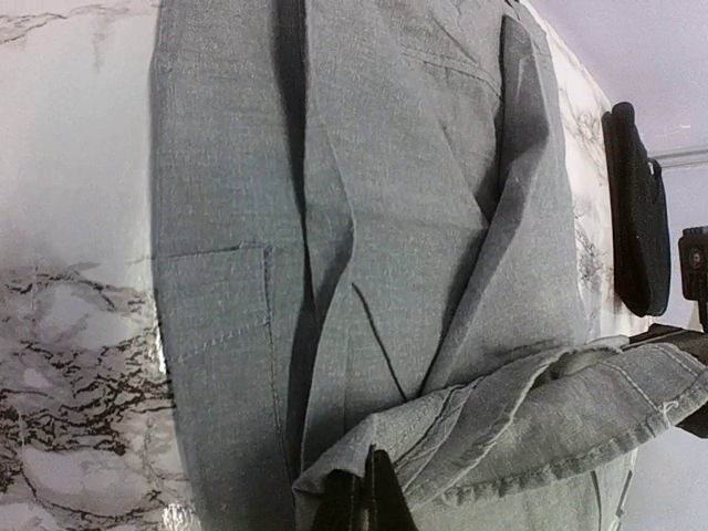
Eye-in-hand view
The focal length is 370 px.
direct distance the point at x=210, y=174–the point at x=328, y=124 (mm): 43
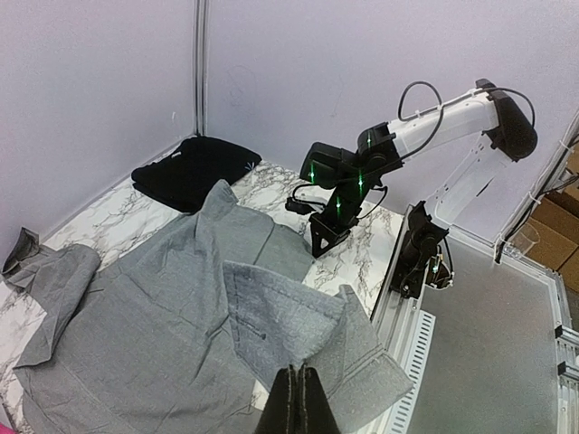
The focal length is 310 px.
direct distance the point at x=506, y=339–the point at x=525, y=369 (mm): 85
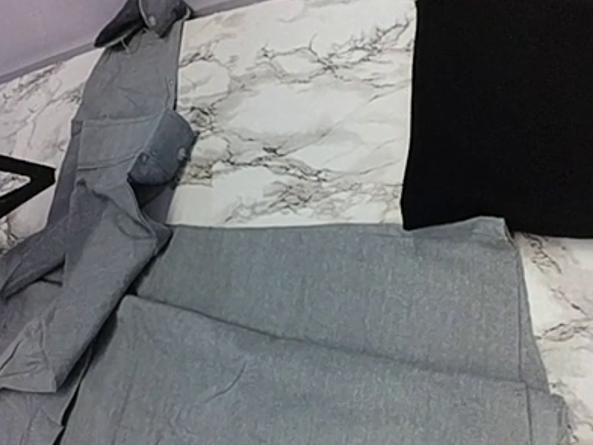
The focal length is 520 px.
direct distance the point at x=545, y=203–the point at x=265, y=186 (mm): 223
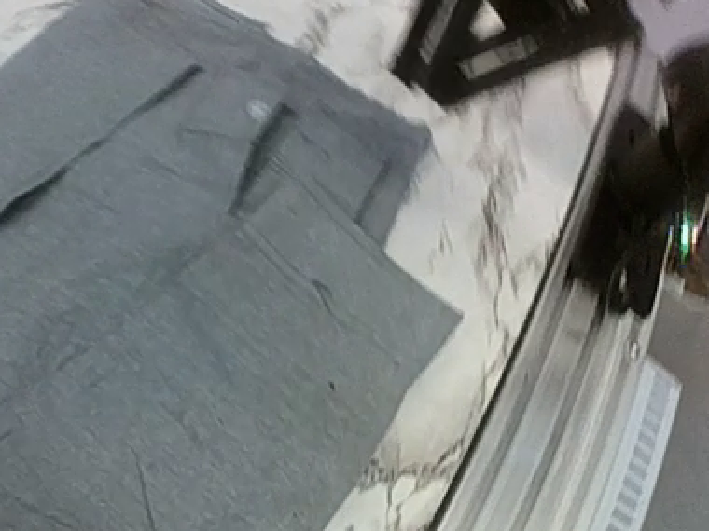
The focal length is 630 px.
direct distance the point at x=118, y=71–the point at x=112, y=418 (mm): 210
